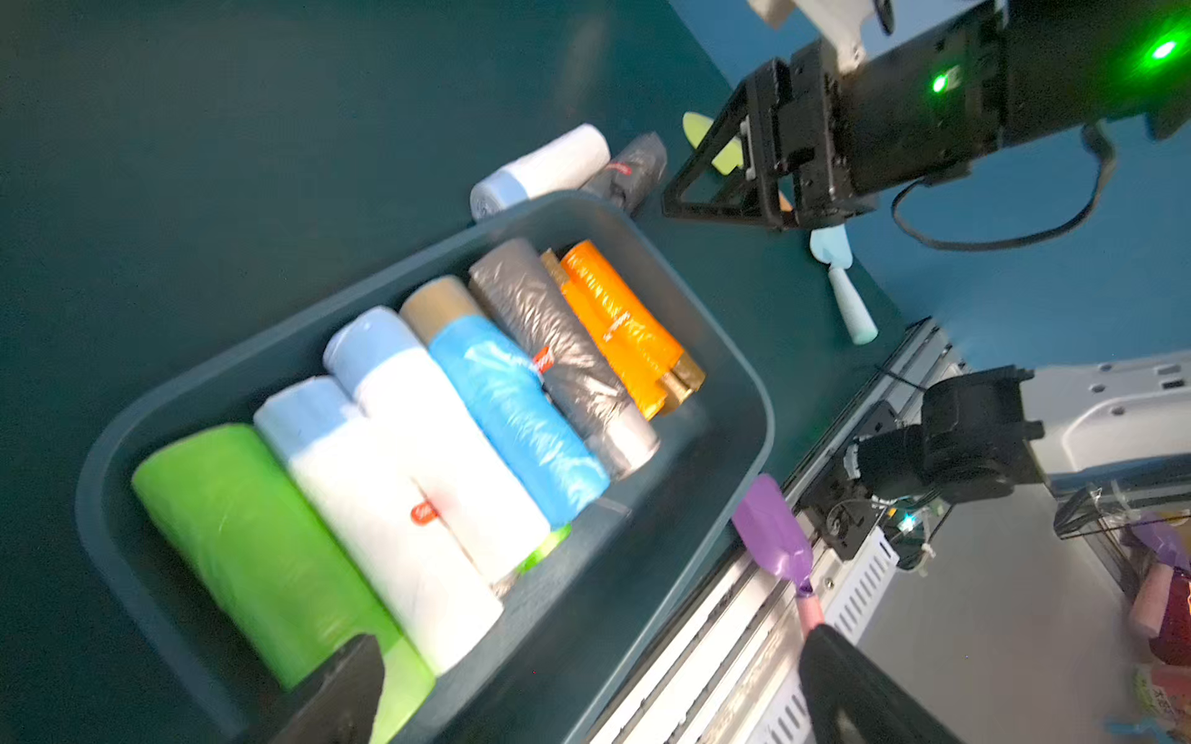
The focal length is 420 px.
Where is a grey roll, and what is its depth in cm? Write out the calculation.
Position in the image: (635, 170)
Edge pixels: (615, 156), (649, 193)
Size in the image = sqrt((649 - 615)**2 + (193 - 156)**2) = 50 px
Physical size ~ 4.7 cm
Depth = focal length * physical size / size in the image = 420 * 4.7 / 50 = 39.5 cm
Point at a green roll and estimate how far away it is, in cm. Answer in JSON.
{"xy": [258, 552], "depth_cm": 17.2}
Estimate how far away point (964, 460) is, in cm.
33.6
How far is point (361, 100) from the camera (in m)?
0.359
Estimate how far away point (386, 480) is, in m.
0.204
